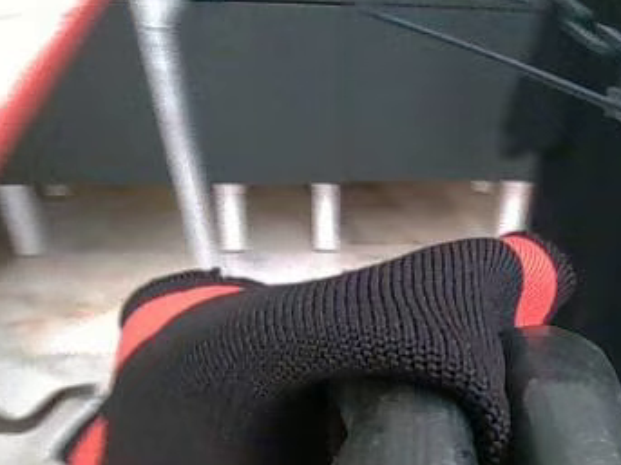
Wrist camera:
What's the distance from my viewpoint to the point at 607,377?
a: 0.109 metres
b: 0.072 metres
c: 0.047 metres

b

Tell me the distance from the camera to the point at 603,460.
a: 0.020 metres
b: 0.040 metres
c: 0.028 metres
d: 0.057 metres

d

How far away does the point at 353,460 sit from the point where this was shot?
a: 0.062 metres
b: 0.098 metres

a

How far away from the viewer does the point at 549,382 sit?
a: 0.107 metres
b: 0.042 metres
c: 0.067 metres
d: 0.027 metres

c

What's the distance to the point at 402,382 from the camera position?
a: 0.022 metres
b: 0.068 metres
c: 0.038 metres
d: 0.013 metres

b

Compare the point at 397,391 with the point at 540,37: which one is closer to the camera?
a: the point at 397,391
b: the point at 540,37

a

